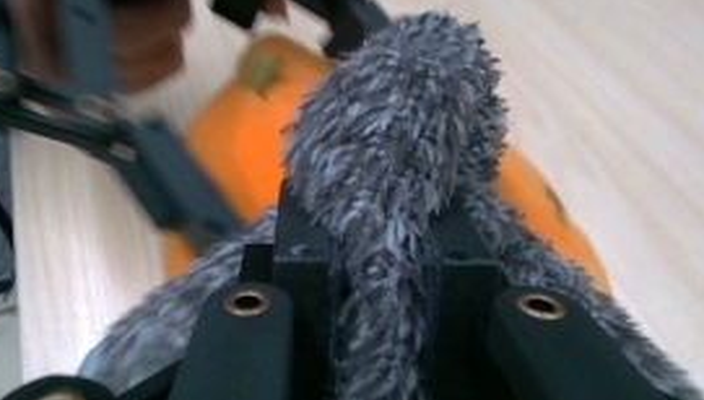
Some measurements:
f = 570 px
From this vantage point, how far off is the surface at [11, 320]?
0.322 meters

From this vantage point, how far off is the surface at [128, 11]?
0.173 meters

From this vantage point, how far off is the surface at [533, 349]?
0.063 meters

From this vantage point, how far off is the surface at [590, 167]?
0.278 meters

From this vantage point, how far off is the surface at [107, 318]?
0.221 meters

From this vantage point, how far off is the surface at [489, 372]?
0.069 meters

